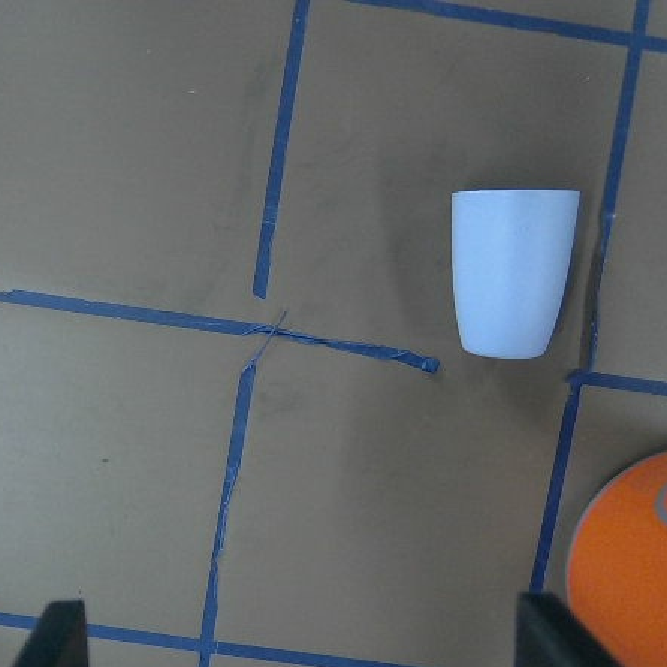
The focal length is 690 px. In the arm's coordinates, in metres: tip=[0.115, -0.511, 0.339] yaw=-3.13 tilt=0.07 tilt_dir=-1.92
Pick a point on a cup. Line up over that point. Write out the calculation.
Cup: pixel (513, 235)
Where the gripper would land: (254, 424)
Gap right in the image: about 0.160 m
Gap up in the image: about 0.122 m
Image right, in the arm's axes = (cos(yaw), sin(yaw)) = (cos(-3.13), sin(-3.13)) = (-1.000, -0.012)
Image up, in the arm's axes = (-sin(yaw), cos(yaw)) = (0.012, -1.000)
Move = gap right * image right + gap up * image up = 0.160 * (-1.000, -0.012) + 0.122 * (0.012, -1.000) = (-0.159, -0.124) m
Target = tip + move = (0.115, -0.511) + (-0.159, -0.124) = (-0.044, -0.635) m
Length of the move = sqrt((-0.159)^2 + (-0.124)^2) = 0.202 m
Lined up already (within 0.02 m)? 0.202 >= 0.02, so no
